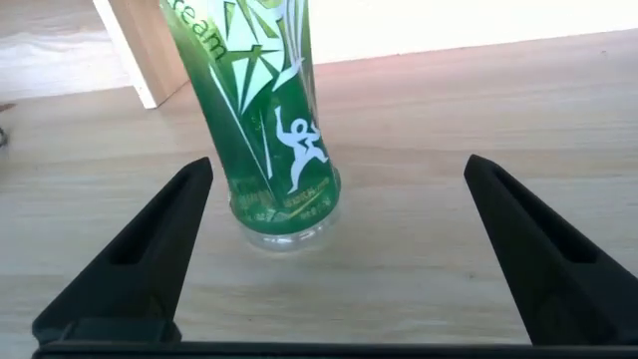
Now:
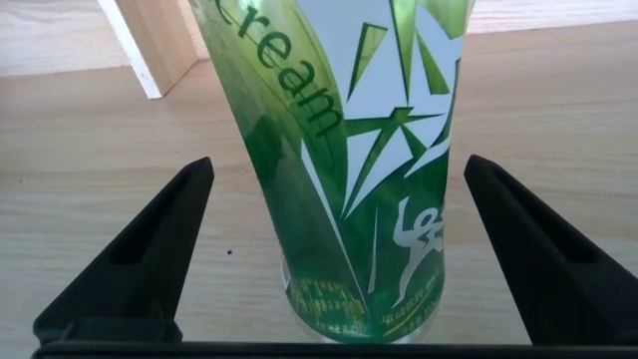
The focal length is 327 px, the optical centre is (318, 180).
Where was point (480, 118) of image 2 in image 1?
[405, 108]
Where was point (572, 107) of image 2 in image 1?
[474, 98]
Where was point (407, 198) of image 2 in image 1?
[279, 107]
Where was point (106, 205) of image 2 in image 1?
[108, 182]
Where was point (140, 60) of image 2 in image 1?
[139, 77]
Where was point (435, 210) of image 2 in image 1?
[304, 121]
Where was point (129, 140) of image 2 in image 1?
[128, 138]
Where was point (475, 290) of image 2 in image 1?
[373, 211]
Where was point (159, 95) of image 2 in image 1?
[154, 105]
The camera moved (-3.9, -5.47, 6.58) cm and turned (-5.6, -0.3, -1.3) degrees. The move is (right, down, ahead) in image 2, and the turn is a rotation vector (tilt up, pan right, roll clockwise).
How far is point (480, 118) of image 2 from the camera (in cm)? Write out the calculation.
Same point in image 1: (405, 108)
Lens distortion: small
With the camera's turn undone = (405, 108) rotated by (5.6, 0.3, 1.3) degrees = (411, 76)
Shift in x = 411 - 480 = -69 px
Pixels from centre = 411 - 318 = 93 px
Depth = (focal length * move right - pixels from centre * move ahead) / shift = (327 * (-3.9) - 93 * 6.58) / (-69) = (-1275.3 - 611.94) / (-69) = -1887.24 / (-69) = 27.4 cm
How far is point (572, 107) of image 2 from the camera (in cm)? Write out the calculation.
Same point in image 1: (474, 98)
Lens distortion: small
With the camera's turn undone = (474, 98) rotated by (5.6, 0.3, 1.3) degrees = (483, 67)
Shift in x = 483 - 572 = -89 px
Pixels from centre = 483 - 318 = 165 px
Depth = (focal length * move right - pixels from centre * move ahead) / shift = (327 * (-3.9) - 165 * 6.58) / (-89) = (-1275.3 - 1085.7) / (-89) = -2361 / (-89) = 26.5 cm
